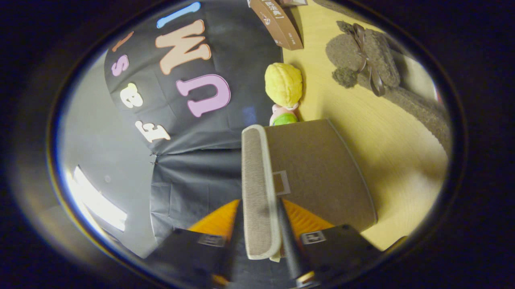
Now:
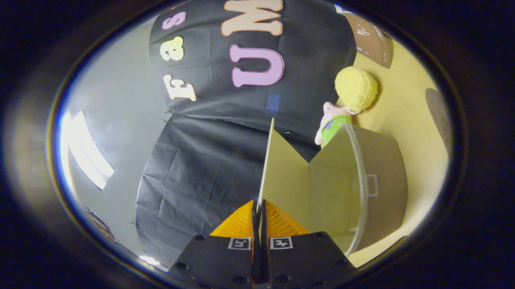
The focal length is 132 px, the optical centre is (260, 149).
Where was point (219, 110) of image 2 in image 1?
[193, 142]
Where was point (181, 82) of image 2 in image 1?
[151, 125]
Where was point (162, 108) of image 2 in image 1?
[146, 152]
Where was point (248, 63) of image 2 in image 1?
[197, 93]
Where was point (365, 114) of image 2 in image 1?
[302, 105]
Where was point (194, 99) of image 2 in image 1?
[168, 138]
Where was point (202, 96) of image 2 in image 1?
[174, 133]
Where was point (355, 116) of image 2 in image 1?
[297, 110]
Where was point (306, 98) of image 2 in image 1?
[258, 108]
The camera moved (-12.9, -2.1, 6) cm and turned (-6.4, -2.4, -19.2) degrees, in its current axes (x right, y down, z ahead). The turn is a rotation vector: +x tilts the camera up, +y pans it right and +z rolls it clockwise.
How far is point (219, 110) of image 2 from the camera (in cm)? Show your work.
In image 1: (193, 142)
Lens distortion: too large to triangulate
Depth ≈ 89.7 cm
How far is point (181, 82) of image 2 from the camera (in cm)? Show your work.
In image 1: (151, 125)
Lens distortion: too large to triangulate
Depth ≈ 72.4 cm
